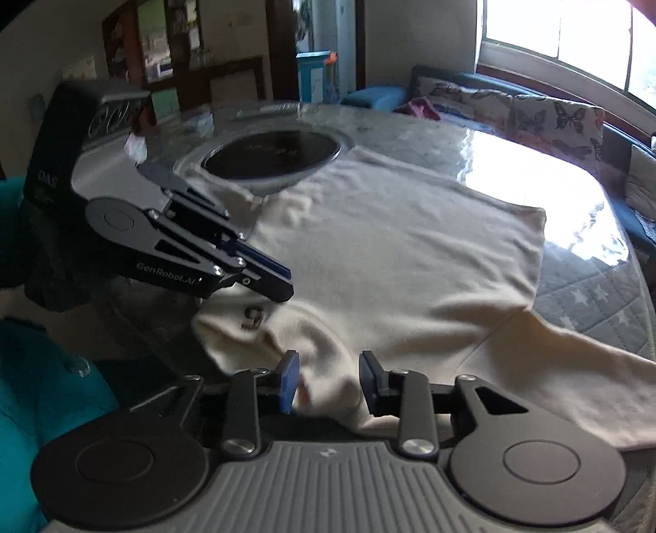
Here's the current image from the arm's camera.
Between the spot at pixel (481, 53) and the spot at pixel (300, 44), which is further from where the shot was taken?

the spot at pixel (300, 44)

Between the spot at pixel (230, 250) and the spot at pixel (356, 273), which is further from where the shot was taken?

the spot at pixel (356, 273)

Between the spot at pixel (316, 21) and the spot at pixel (561, 232), which is further from where the shot was taken?

the spot at pixel (316, 21)

The spot at pixel (561, 232) is how far from the spot at pixel (356, 273) in inches? No need to be exact. Don't use digits.

eleven inches

Could you estimate how far the spot at pixel (434, 370) is from the camera in inches? No need to be exact. Don't use digits.

seven inches

